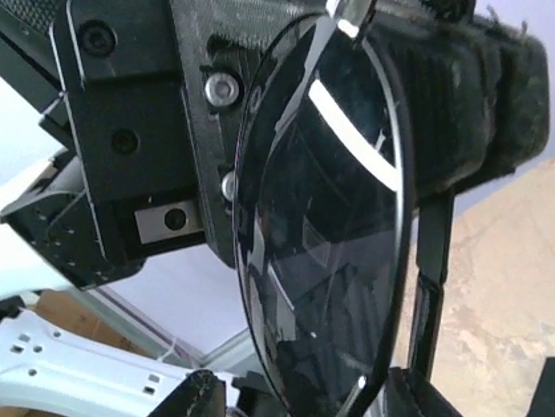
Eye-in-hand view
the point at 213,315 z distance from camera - 76.7 cm.
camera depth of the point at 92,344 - 41.8 cm.
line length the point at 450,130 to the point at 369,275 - 2.0 cm.
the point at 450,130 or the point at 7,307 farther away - The point at 7,307.
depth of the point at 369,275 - 6.6 cm.
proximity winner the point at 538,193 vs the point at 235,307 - The point at 538,193.
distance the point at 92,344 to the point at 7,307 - 7.0 cm.
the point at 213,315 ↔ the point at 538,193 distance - 46.9 cm.
